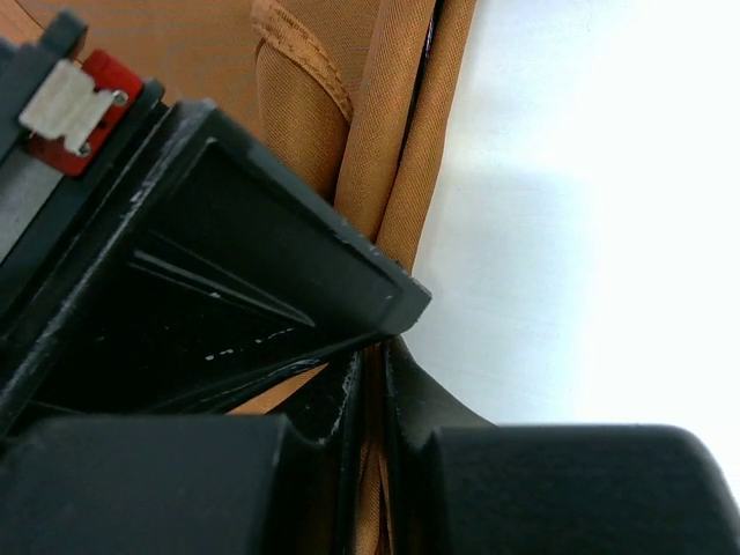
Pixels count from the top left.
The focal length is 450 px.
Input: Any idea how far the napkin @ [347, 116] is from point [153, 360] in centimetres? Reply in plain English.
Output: Approximately 9.3 centimetres.
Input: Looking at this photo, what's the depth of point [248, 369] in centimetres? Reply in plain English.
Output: Close to 9.5 centimetres.
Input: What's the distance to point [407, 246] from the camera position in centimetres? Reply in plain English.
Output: Approximately 13.9 centimetres.
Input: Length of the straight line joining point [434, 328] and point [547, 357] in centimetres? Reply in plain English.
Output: ~3.5 centimetres
